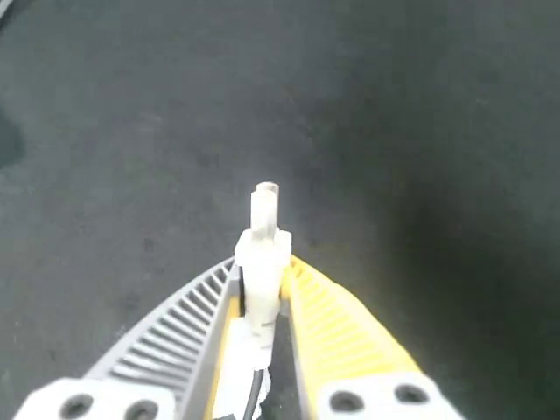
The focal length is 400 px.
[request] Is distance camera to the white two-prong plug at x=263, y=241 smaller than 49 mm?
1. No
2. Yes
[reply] 1
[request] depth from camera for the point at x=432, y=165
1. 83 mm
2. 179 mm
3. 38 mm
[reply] 2
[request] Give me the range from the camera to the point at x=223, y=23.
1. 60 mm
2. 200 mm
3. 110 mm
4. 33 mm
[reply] 2
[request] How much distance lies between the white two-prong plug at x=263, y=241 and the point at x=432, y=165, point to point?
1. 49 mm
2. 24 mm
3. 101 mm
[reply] 3
